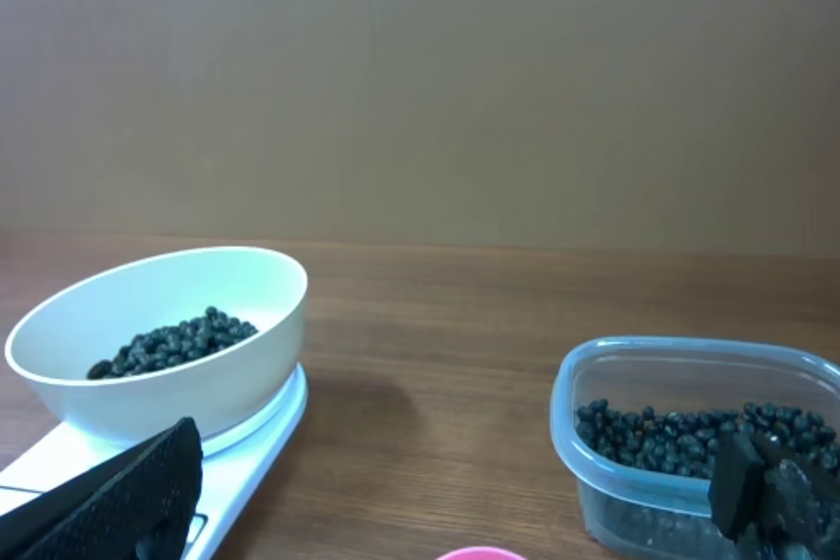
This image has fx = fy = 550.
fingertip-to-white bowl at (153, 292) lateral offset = left by 23.0 centimeters
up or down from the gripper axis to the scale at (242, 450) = down
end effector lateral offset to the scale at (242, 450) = left by 13.6 centimeters
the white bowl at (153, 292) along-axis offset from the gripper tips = 27.5 centimeters
